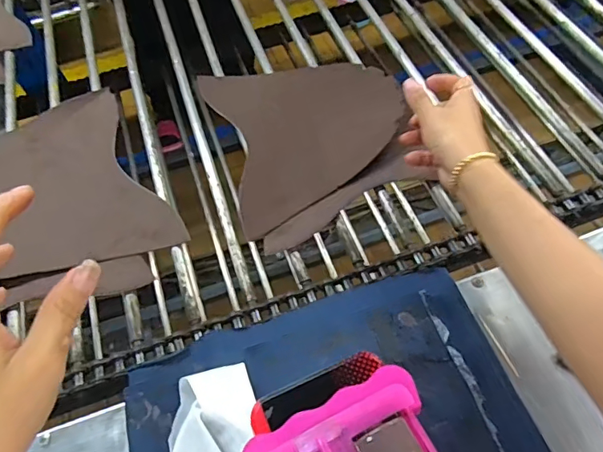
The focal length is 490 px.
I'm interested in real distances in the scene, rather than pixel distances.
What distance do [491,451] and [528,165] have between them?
314mm

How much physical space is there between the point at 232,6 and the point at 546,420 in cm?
67.2

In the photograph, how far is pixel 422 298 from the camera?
1.454 ft

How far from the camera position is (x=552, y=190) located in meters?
0.525

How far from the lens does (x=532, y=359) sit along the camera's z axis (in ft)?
1.363

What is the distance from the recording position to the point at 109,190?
565 millimetres

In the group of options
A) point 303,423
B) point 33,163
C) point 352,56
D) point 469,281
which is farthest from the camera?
point 352,56

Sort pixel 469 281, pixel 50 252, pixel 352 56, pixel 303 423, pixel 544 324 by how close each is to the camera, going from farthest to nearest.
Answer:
pixel 352 56 → pixel 50 252 → pixel 469 281 → pixel 544 324 → pixel 303 423

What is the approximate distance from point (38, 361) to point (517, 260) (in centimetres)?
33.1

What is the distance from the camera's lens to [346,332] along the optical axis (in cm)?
43.2

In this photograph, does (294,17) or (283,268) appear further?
(294,17)

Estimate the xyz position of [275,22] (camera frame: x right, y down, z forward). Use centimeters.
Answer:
(-3.8, -29.8, 71.7)

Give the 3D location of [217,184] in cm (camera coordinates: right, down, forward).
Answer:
(-9.6, -4.7, 56.0)

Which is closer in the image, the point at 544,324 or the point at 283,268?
the point at 544,324

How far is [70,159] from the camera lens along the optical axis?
581mm

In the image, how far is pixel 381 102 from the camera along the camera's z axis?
582 millimetres

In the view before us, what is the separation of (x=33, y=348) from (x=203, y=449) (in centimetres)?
17.6

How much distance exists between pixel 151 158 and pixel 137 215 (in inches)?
3.19

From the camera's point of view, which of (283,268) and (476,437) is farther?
(283,268)

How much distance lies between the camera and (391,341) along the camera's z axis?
1.389 ft

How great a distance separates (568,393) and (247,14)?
2.072 feet

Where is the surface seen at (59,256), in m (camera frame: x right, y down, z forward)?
(-0.257, 0.033, 0.519)

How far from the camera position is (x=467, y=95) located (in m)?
0.462
